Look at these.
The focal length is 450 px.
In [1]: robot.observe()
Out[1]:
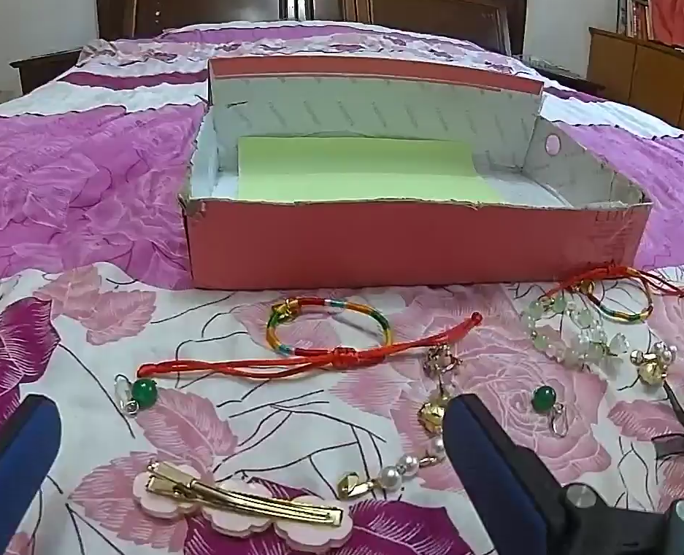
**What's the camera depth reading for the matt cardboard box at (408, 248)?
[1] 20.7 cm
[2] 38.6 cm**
[1] 20.7 cm

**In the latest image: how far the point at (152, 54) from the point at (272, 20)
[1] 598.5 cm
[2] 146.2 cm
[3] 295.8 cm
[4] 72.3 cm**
[4] 72.3 cm

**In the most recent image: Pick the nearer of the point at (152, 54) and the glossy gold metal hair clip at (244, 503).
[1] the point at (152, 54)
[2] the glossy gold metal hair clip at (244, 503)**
[2] the glossy gold metal hair clip at (244, 503)

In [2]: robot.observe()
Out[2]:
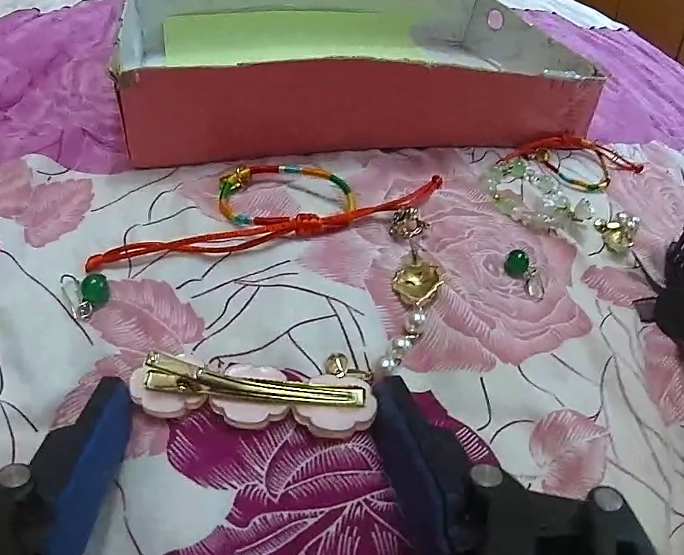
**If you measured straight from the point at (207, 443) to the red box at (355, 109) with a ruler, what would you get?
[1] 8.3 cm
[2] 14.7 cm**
[2] 14.7 cm

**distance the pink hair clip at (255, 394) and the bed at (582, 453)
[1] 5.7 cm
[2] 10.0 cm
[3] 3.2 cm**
[2] 10.0 cm

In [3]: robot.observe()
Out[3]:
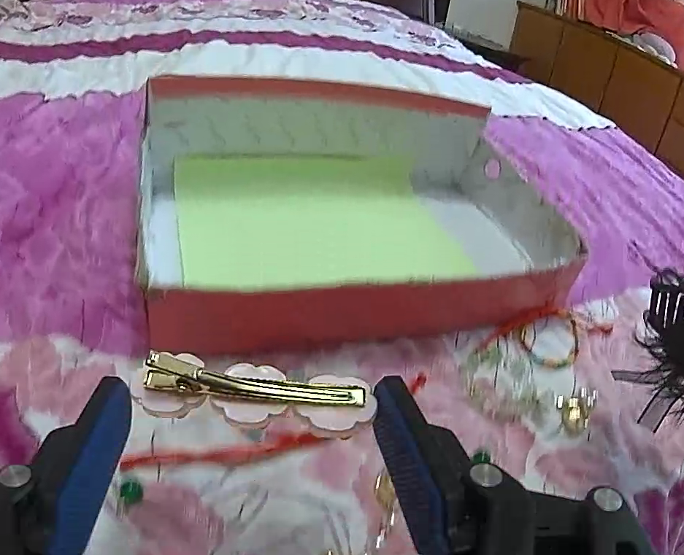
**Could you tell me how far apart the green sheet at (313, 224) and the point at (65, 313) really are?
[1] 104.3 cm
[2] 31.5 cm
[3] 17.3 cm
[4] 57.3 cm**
[3] 17.3 cm

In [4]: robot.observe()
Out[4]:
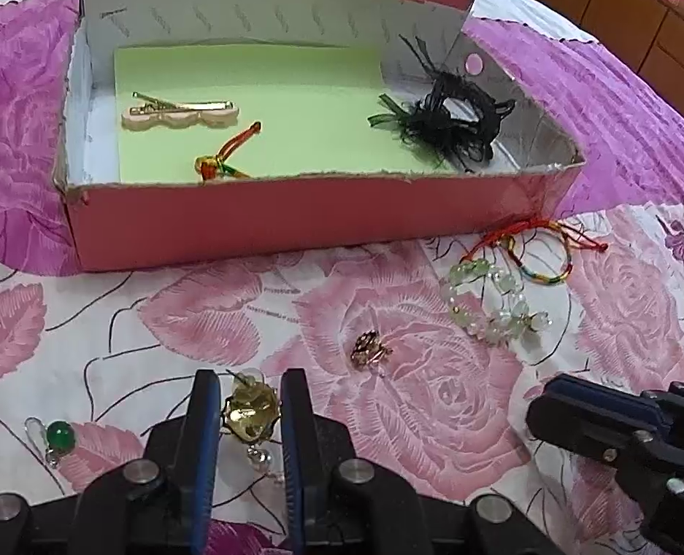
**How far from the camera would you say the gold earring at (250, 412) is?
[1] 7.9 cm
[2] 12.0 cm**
[2] 12.0 cm

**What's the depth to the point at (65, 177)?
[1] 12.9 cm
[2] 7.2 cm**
[1] 12.9 cm

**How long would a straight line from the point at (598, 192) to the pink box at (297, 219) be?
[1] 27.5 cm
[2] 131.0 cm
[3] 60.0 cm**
[1] 27.5 cm

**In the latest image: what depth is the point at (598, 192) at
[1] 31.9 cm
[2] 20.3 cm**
[1] 31.9 cm

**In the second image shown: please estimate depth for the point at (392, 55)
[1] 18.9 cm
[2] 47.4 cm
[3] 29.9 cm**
[3] 29.9 cm

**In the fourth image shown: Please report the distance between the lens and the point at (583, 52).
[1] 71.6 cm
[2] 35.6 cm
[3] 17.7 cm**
[1] 71.6 cm

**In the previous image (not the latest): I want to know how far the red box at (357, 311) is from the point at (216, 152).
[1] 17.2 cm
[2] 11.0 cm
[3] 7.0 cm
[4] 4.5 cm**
[1] 17.2 cm

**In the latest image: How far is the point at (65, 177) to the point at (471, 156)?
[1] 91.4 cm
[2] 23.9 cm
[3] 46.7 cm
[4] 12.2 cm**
[2] 23.9 cm

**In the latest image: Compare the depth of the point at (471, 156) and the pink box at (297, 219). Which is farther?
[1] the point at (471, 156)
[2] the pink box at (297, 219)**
[1] the point at (471, 156)

